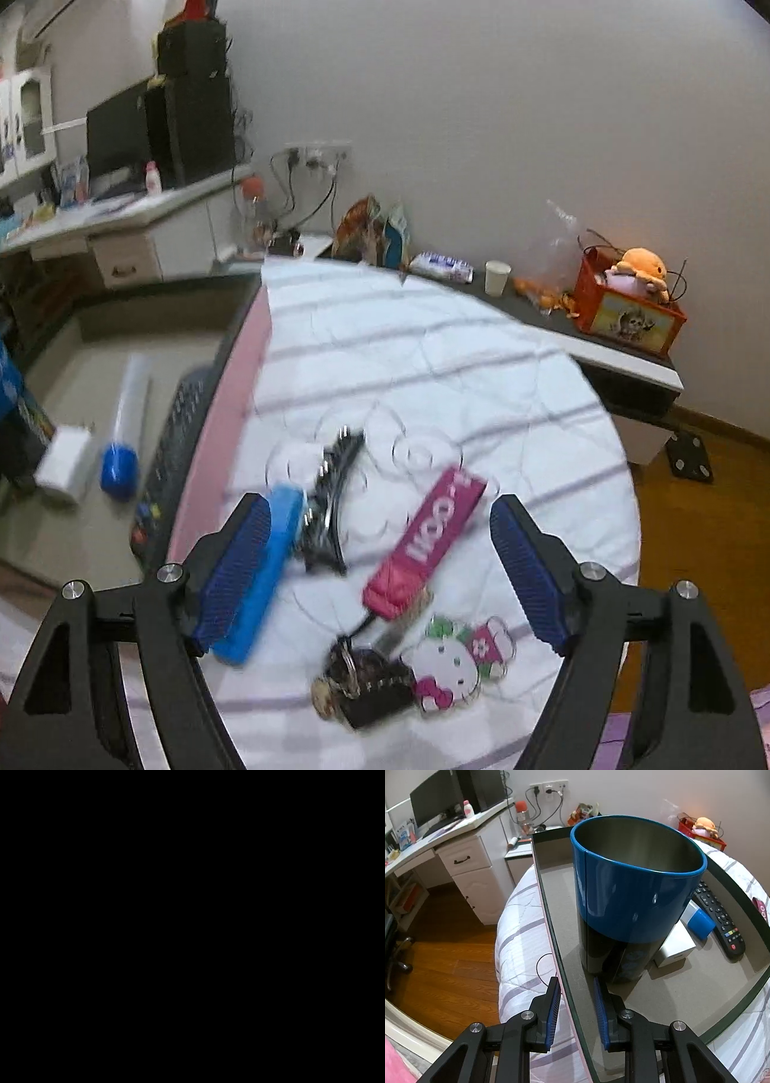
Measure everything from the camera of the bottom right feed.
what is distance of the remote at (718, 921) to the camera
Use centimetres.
about 15.7 cm

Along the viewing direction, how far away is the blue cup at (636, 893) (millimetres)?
about 59 mm

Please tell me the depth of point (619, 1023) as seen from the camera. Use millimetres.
about 72 mm

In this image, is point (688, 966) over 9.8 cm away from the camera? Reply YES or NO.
YES

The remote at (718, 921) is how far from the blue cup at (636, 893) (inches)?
about 7.0 in

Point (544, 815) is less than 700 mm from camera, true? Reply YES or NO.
NO

